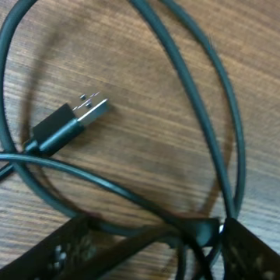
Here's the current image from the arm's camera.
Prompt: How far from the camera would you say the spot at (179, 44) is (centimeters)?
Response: ~12.6 centimeters.

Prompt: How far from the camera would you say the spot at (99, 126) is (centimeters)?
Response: ~11.3 centimeters.

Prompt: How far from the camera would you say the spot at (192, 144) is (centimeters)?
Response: ~12.1 centimeters.

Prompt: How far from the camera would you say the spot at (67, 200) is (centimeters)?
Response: ~10.7 centimeters.

